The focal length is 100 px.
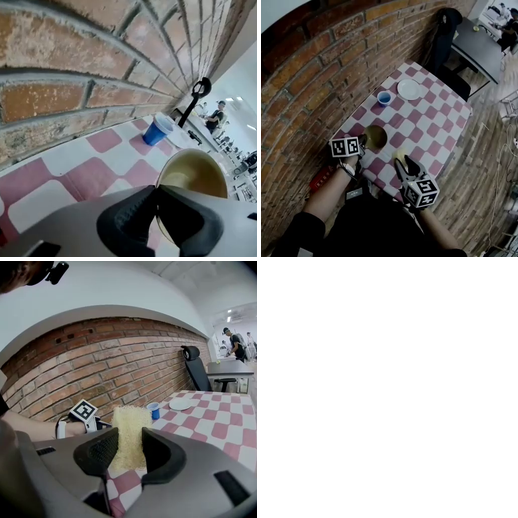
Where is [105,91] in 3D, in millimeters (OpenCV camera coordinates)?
(-43, -67, 185)

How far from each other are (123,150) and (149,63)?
21.0cm

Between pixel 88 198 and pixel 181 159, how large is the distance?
15.5cm

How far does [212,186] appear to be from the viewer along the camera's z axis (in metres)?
0.10

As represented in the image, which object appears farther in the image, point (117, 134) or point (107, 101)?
point (117, 134)

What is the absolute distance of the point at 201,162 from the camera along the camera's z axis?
115mm

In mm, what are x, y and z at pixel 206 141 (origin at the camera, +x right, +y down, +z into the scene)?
(1011, 158, 1071)

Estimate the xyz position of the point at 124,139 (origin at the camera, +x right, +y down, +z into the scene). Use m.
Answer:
(-0.010, 0.030, 0.289)

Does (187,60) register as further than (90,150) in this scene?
Yes

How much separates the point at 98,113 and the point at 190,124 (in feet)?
4.13

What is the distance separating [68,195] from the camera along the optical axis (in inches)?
5.24

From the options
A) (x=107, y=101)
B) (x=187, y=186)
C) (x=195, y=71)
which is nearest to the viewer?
(x=187, y=186)

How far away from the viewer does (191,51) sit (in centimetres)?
25.7

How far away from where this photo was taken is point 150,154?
294 millimetres

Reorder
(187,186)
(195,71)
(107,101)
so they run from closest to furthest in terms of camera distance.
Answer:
(187,186), (107,101), (195,71)

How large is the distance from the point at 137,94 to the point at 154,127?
0.11m

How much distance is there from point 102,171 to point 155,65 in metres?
0.26

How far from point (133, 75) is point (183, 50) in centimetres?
18.5

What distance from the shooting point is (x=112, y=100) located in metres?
0.22

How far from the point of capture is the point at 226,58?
0.52m

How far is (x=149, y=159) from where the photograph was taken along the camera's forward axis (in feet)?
0.90

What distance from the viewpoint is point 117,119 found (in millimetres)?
306

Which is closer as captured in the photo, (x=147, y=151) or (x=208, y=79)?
(x=147, y=151)
